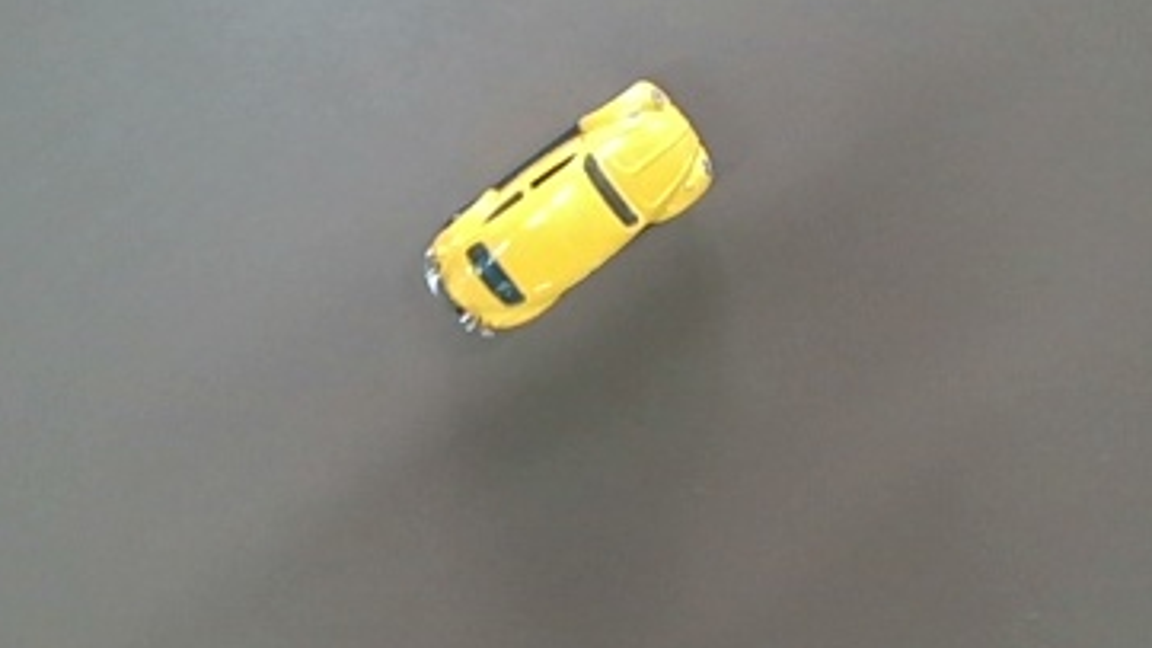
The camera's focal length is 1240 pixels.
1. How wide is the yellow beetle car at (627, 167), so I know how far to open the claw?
4.5 cm
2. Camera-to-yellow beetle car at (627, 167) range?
43.4 cm
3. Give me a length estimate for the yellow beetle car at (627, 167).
10.8 cm
